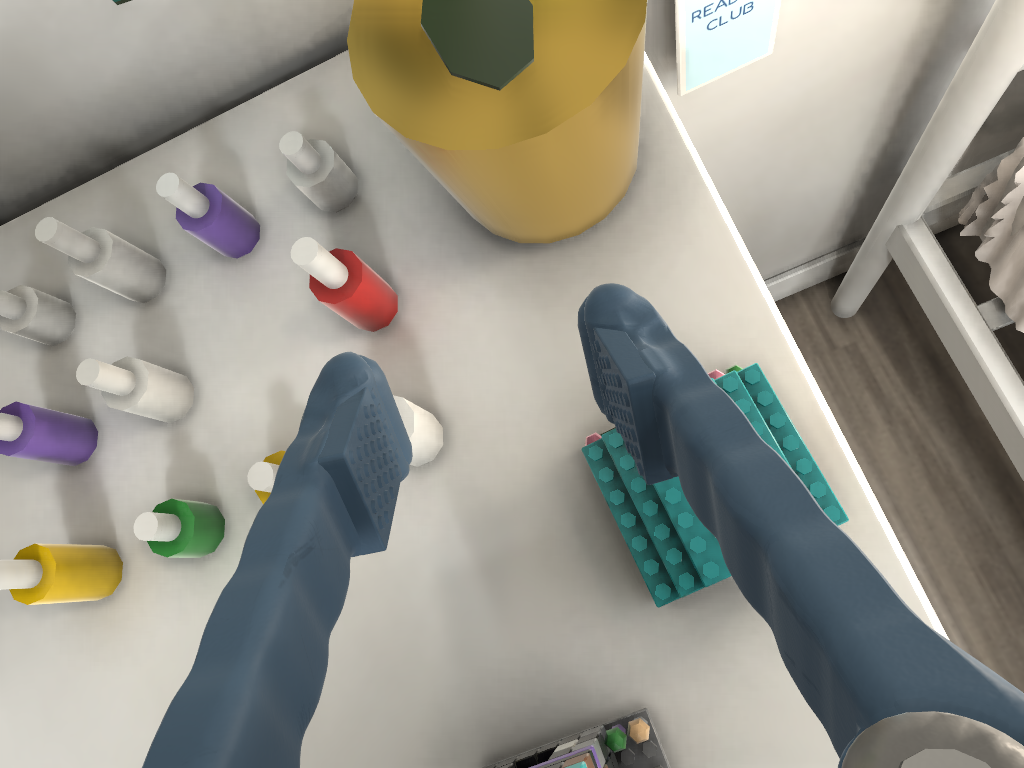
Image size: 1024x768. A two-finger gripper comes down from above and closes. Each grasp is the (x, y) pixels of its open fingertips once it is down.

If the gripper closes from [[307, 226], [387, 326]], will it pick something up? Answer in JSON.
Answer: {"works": true}

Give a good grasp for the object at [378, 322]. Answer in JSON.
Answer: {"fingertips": [[306, 322], [375, 238]]}

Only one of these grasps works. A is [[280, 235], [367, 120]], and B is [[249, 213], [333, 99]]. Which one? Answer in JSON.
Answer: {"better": "A", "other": "slips"}

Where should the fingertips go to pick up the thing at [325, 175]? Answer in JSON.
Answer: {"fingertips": [[289, 210], [358, 144]]}

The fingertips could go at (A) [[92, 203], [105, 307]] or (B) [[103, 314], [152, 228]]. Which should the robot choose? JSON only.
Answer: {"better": "A", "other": "slips"}

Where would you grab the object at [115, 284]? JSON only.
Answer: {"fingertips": [[74, 298], [124, 214]]}

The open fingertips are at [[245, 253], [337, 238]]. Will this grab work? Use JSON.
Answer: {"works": false, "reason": "misses"}

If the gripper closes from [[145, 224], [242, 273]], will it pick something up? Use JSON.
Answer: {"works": false, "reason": "slips"}

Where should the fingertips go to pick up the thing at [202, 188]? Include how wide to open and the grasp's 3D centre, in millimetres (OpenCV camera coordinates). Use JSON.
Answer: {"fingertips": [[181, 255], [240, 177]], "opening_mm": 48, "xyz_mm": [-148, -82, 360]}

